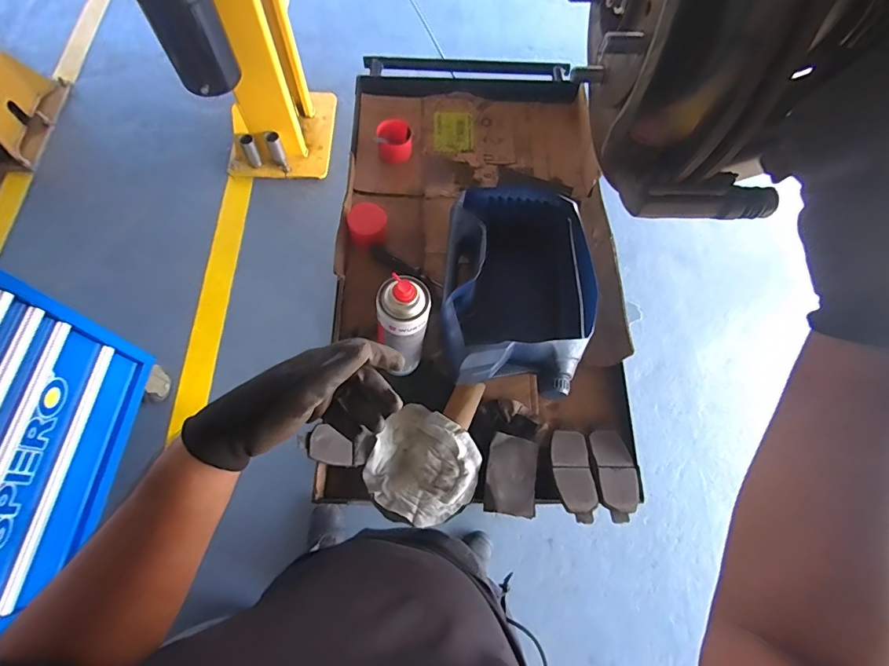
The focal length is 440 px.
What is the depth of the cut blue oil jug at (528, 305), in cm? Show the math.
Edges: (543, 189), (543, 398)
True span ≈ 32.1 cm
Span in the image = 398 - 189 = 209 px
Distance from the camera = focal length × true span / span in the image = 440 × 32.1 / 209 = 67.6 cm
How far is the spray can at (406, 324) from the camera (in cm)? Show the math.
Edges: (413, 277), (392, 374)
True span ≈ 13.4 cm
Span in the image = √((413 - 392)² + (374 - 277)²) = 99 px
Distance from the camera = focal length × true span / span in the image = 440 × 13.4 / 99 = 59.6 cm
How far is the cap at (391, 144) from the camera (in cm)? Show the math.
Edges: (394, 118), (394, 165)
True span ≈ 8.9 cm
Span in the image = 165 - 118 = 47 px
Distance from the camera = focal length × true span / span in the image = 440 × 8.9 / 47 = 83.3 cm
